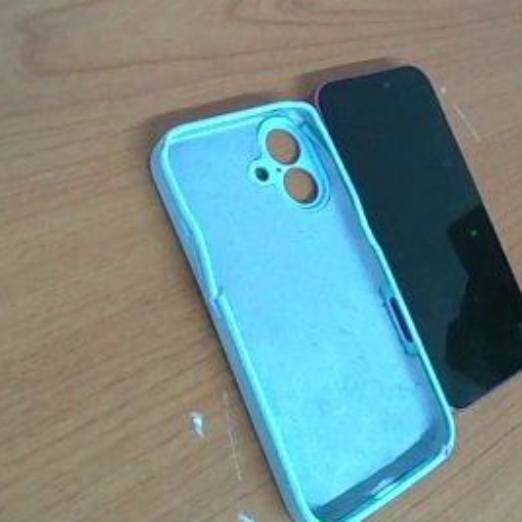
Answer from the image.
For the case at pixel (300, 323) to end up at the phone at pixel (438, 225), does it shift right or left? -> right
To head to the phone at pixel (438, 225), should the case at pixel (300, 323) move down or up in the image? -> up
